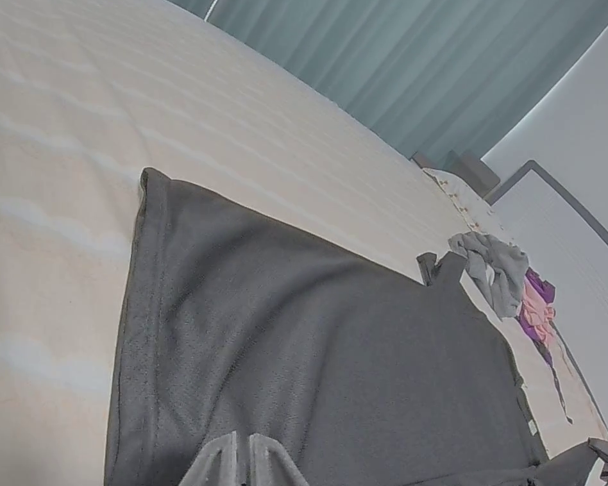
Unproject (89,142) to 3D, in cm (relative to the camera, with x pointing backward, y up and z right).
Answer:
(-21.3, 7.9, -15.7)

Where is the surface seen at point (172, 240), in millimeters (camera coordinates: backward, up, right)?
(-193, 2, -80)

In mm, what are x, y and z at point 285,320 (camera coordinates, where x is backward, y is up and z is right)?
(-212, -50, -11)

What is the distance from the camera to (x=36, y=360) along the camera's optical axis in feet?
0.332

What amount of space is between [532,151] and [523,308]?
1.315 metres

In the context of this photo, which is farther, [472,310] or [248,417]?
[472,310]

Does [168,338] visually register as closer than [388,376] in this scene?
Yes

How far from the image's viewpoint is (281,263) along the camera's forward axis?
0.824 ft

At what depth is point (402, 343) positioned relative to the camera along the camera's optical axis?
298 millimetres

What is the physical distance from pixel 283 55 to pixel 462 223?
105.3 cm

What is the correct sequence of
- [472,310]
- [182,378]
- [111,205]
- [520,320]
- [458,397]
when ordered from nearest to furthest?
1. [182,378]
2. [111,205]
3. [458,397]
4. [472,310]
5. [520,320]

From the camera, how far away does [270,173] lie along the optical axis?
0.380m

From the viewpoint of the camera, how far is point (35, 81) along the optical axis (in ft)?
0.724

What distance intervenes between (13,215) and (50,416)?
10.8 cm

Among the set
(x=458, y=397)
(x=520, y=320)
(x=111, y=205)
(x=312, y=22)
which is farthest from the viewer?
(x=312, y=22)

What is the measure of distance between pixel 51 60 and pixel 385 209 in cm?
53.8

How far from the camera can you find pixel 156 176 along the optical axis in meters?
0.216

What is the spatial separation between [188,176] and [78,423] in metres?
0.211

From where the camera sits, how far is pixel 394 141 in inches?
73.43

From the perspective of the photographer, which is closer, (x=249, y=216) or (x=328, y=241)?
(x=249, y=216)

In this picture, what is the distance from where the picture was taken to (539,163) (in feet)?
5.456

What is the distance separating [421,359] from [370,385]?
10.2 centimetres

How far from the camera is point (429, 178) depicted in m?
1.535
